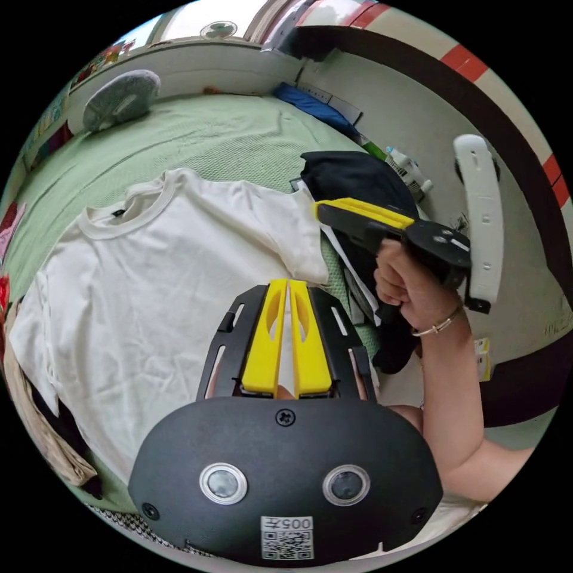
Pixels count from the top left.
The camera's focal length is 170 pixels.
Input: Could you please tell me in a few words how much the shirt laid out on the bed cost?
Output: Can't tell from the photo.
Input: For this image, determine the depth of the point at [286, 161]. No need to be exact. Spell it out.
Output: Forty-three centimetres.
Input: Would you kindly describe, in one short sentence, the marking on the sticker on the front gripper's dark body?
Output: It has a black-and-white QR code with a few printed characters beside it.
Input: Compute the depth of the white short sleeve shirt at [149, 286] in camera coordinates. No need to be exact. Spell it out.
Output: Twenty-two centimetres.
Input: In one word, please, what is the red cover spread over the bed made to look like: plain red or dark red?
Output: Green
